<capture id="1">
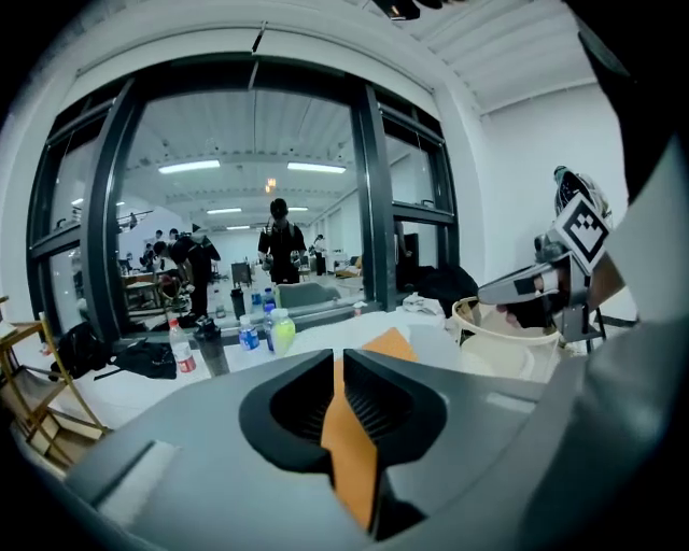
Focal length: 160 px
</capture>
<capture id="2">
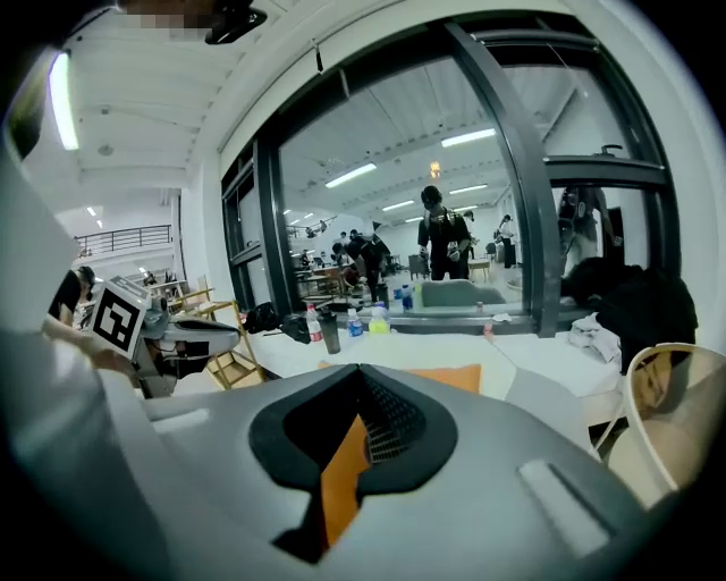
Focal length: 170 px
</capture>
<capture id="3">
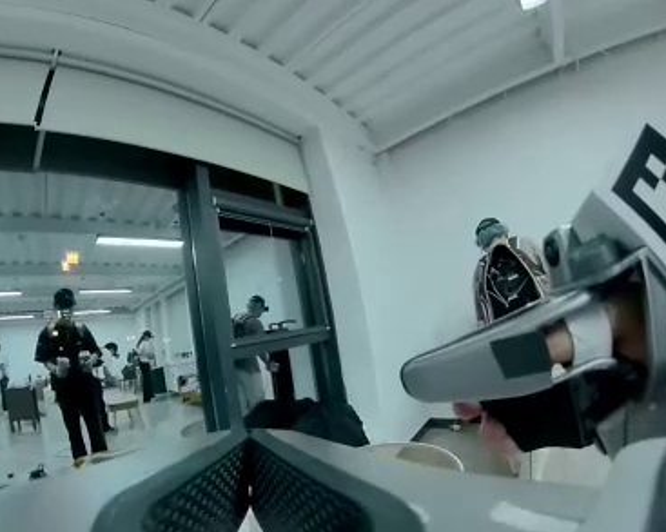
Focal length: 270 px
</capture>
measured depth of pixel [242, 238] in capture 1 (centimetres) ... 479.1
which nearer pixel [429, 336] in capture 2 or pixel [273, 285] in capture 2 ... pixel [429, 336] in capture 2
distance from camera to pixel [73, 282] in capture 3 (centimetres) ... 343.2
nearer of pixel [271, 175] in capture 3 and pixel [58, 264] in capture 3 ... pixel [271, 175] in capture 3
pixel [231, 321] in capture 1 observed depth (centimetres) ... 86.0
